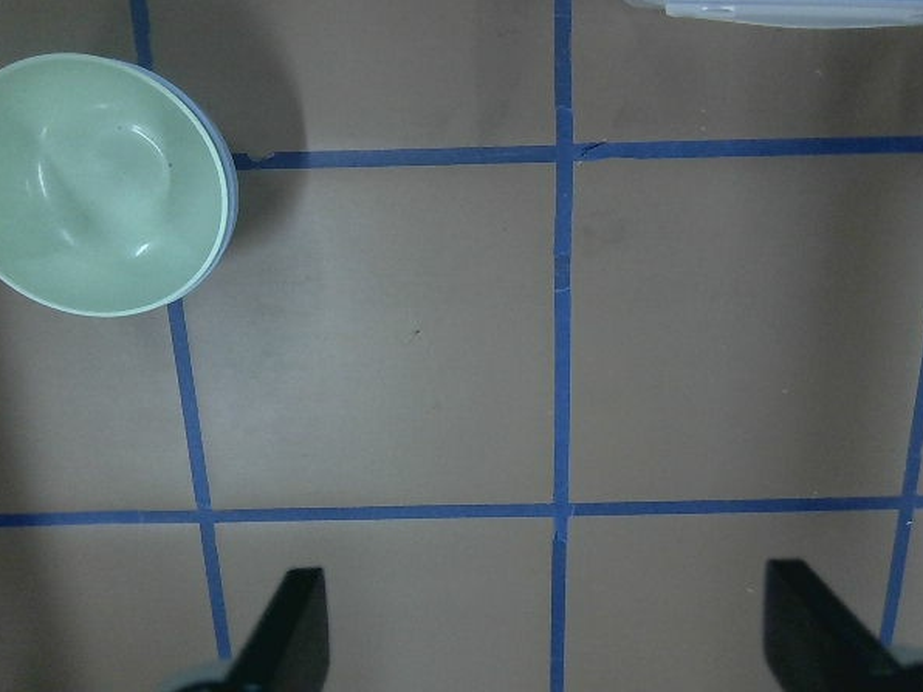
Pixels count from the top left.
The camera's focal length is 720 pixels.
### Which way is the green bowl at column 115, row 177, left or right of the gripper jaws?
Left.

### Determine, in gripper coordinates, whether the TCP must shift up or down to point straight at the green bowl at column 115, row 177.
Up.

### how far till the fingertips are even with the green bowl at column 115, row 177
0.28m.

